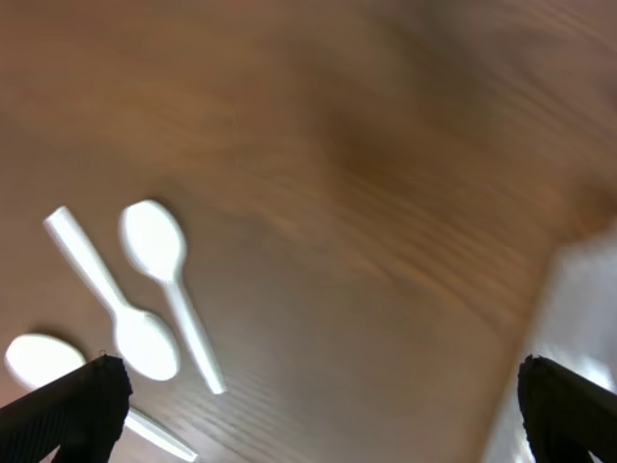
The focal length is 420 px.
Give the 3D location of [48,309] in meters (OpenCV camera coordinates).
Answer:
(-0.215, 0.064, 0.348)

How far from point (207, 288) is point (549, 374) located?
0.992 feet

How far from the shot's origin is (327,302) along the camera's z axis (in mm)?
354

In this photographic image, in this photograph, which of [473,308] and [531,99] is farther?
[531,99]

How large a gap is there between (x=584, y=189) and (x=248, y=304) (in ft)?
1.04

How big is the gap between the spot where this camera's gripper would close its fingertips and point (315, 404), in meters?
0.27

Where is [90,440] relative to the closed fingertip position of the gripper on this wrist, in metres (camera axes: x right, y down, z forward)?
(-0.046, 0.009, -0.010)

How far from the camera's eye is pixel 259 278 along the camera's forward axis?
1.164 ft

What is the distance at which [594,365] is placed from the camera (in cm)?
35.0

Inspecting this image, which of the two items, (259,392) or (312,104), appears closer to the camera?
(259,392)

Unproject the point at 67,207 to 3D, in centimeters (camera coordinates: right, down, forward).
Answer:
(-20.5, -2.0, 35.8)

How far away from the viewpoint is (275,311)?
35.2 centimetres

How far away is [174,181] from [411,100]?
0.735ft

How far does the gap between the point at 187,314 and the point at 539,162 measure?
33.9 cm

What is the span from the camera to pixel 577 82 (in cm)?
38.4

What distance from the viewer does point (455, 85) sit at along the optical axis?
38.1cm

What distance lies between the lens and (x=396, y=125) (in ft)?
1.23

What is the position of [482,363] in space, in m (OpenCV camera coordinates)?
(0.148, 0.112, 0.350)

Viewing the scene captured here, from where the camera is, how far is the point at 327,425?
341 millimetres

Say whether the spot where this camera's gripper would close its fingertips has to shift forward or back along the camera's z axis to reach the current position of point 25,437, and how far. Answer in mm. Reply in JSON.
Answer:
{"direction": "back", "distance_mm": 28}

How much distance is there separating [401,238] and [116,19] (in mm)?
324

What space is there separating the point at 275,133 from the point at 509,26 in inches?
9.68

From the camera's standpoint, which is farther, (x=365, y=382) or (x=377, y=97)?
(x=377, y=97)

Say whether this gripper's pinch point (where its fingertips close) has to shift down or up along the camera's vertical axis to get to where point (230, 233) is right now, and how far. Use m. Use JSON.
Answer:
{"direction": "up", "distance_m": 0.032}

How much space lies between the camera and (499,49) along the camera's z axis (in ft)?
1.27
